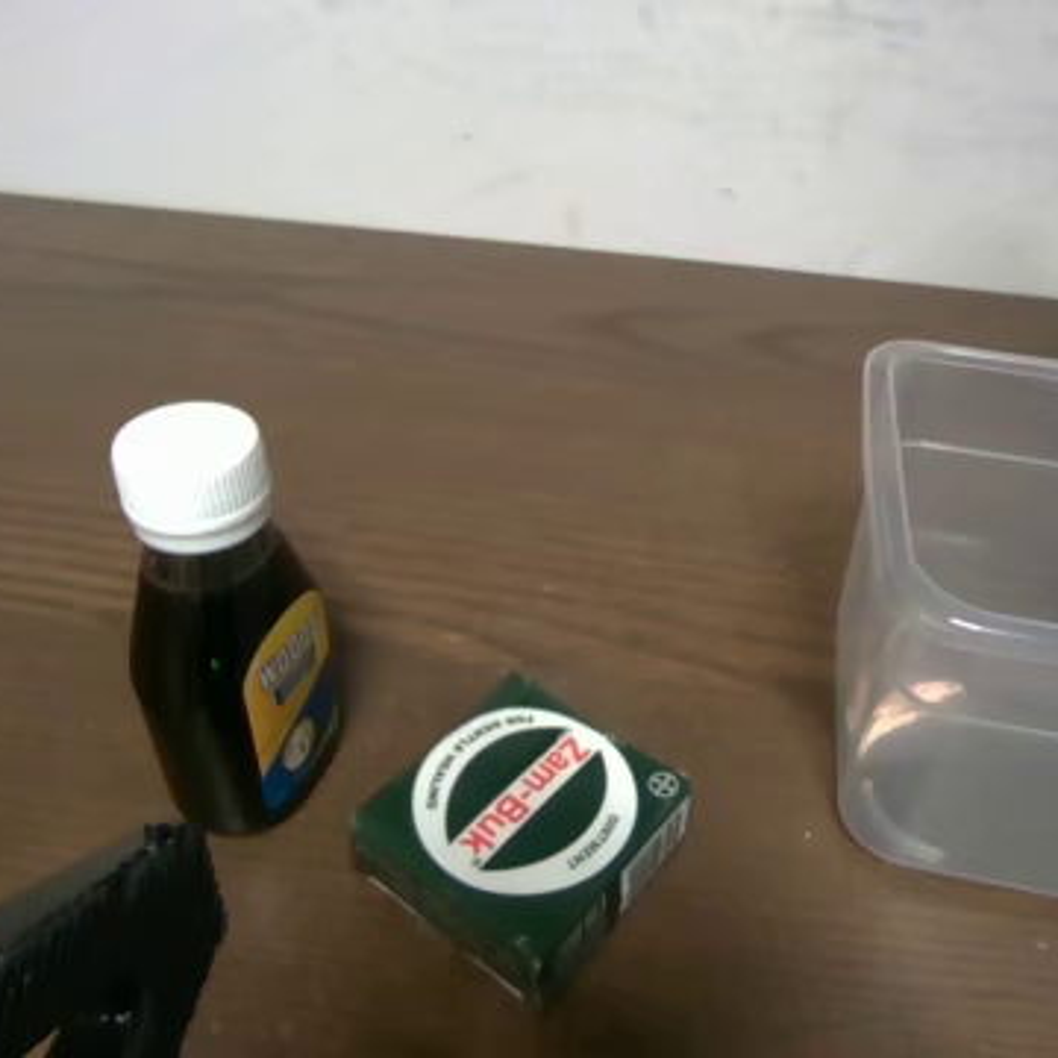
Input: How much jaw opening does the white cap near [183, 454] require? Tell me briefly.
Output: Approximately 1.2 inches.
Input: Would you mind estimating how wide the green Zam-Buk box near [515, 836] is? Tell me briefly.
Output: 2.5 inches wide.
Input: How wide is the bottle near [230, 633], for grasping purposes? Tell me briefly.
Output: It's about 1.7 inches across.
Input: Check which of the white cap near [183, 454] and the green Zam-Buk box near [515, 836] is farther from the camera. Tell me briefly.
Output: The green Zam-Buk box is more distant.
